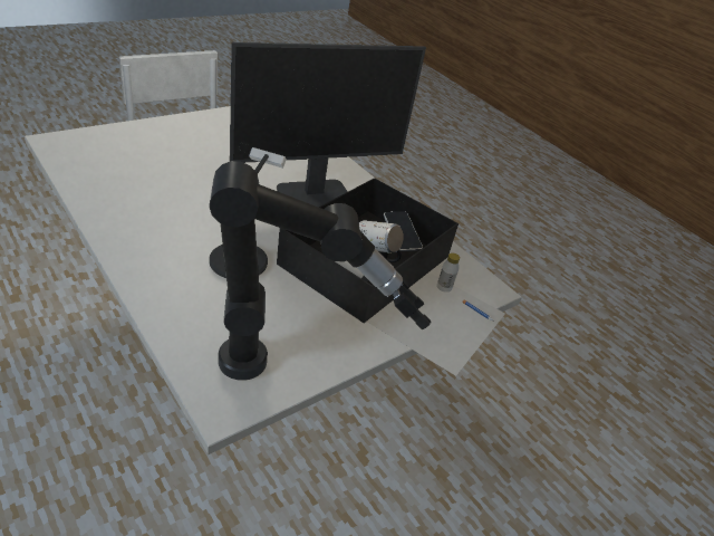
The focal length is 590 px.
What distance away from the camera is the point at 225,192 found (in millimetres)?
958

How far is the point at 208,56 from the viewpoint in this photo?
260.3 cm

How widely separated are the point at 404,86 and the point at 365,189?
31.5cm

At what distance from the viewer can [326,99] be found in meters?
1.634

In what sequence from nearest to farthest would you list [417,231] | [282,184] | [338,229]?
[338,229] < [417,231] < [282,184]

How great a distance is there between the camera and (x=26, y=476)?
1.872m

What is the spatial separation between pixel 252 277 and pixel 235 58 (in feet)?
2.164

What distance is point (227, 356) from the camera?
1247mm

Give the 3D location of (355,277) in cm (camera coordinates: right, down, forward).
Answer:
(-0.4, 2.2, 138.7)

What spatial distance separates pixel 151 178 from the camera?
5.864ft

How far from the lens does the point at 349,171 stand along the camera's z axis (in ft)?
6.567

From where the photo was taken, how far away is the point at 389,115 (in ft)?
5.720

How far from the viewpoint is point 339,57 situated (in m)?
1.568

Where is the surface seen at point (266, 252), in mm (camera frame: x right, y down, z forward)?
(-247, -41, 1593)

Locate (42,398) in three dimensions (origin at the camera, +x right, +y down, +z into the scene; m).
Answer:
(-1.123, 0.465, 2.100)

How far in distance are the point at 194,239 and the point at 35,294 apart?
129.1 centimetres

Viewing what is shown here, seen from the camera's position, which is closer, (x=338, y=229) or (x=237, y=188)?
(x=237, y=188)

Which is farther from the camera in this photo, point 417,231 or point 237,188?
point 417,231

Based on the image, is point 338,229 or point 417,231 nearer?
point 338,229

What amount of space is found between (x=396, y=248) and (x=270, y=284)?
333 millimetres

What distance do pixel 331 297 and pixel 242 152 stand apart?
0.502 meters

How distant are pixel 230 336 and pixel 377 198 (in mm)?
739

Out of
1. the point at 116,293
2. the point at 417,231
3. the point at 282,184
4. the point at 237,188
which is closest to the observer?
the point at 237,188
